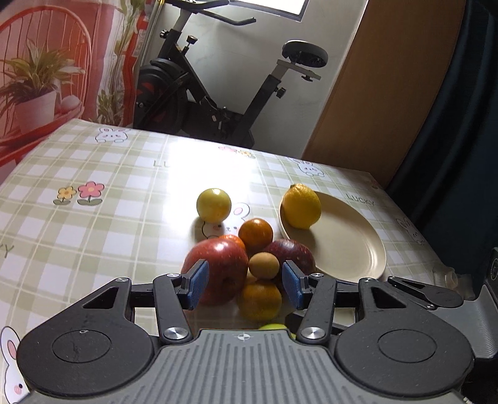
If a person described the lemon as being to the left of the red apple here, did they make an error?
yes
Would someone who claims the beige plate at (351, 245) lies left of the image centre be mistaken?
yes
To bring the red apple horizontally closer to the lemon, is moving it leftward in the image the wrong way?
yes
If a scanner read this picture from top to bottom, which of the red apple or the lemon would get scanned last?
the red apple
Does the red apple fail to be farther from the lens than the lemon?
yes
